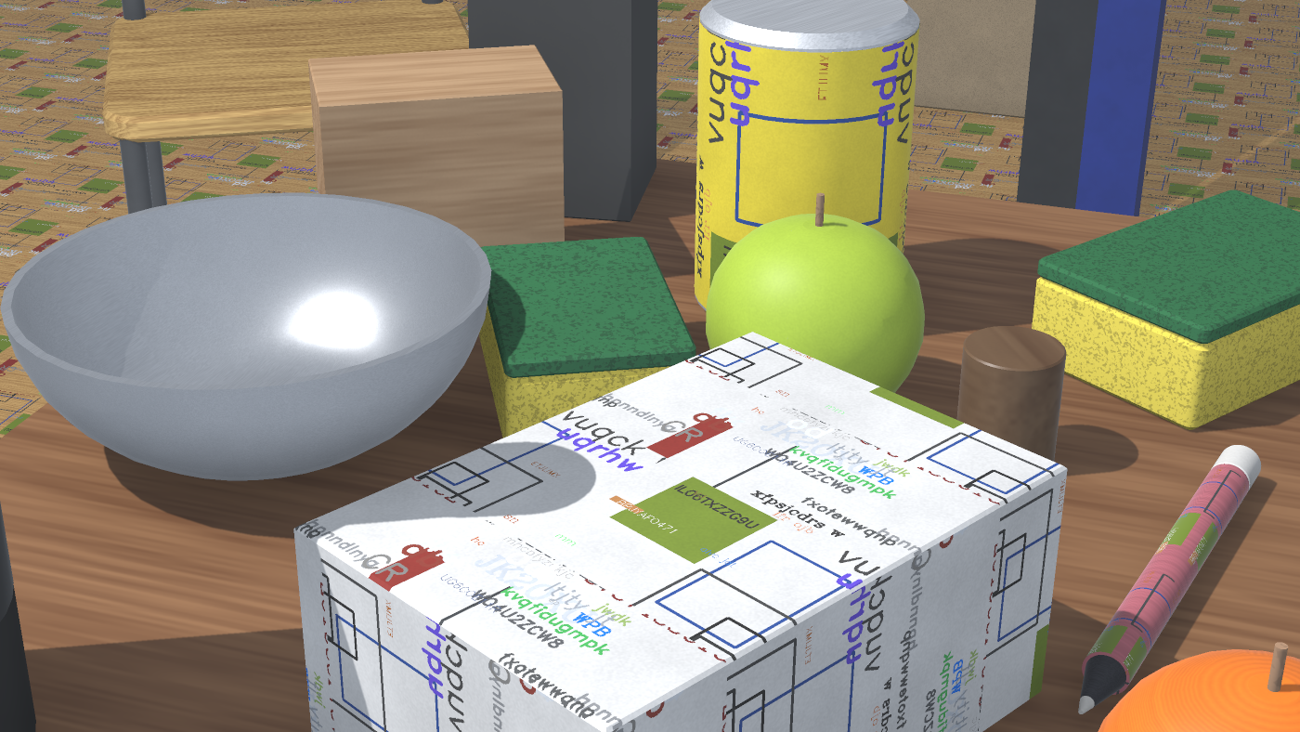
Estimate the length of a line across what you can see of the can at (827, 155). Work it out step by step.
Real size ~ 7.2 cm
Endpoints: (696, 153), (909, 157)
Size in the image = sqrt((909 - 696)**2 + (157 - 153)**2) = 213 px
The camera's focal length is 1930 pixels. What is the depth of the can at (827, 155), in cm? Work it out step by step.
Depth = focal length * real size / size in the image = 1930 * 7.2 / 213 = 65.2 cm
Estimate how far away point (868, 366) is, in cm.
58.4
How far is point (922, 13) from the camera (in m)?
3.504
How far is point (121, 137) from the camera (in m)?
2.128
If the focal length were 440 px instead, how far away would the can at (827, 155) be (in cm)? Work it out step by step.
Depth = focal length * real size / size in the image = 440 * 7.2 / 213 = 14.9 cm
